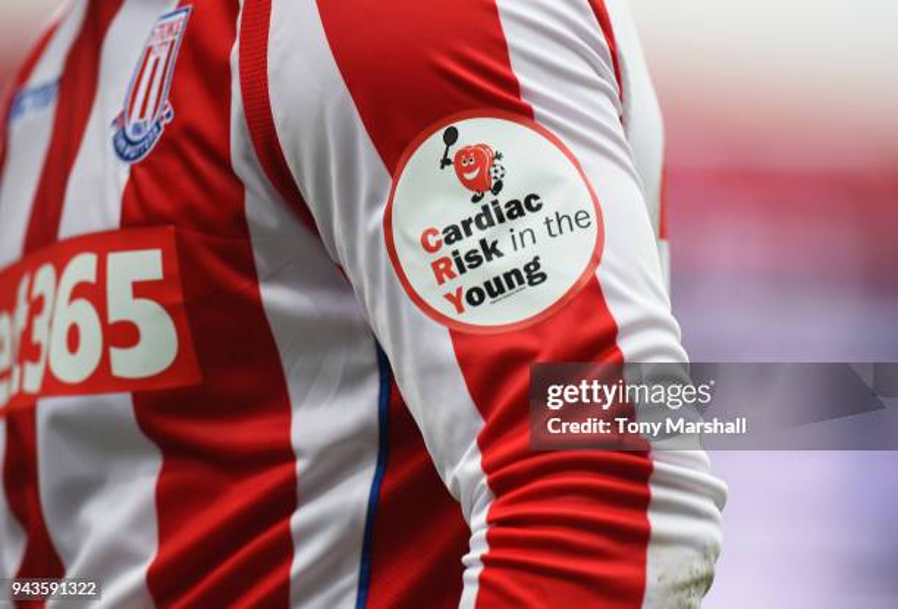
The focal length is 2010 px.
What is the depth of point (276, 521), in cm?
89.7
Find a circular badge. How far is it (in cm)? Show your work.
Pixel: (490, 222)
Edges: (449, 119), (534, 322)
Size in the image = √((534 - 449)² + (322 - 119)²) = 220 px
True size ≈ 8.8 cm
Distance from the camera = focal length · true size / size in the image = 2010 · 8.8 / 220 = 80.4 cm
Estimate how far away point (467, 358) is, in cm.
80.1
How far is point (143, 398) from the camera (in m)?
0.929
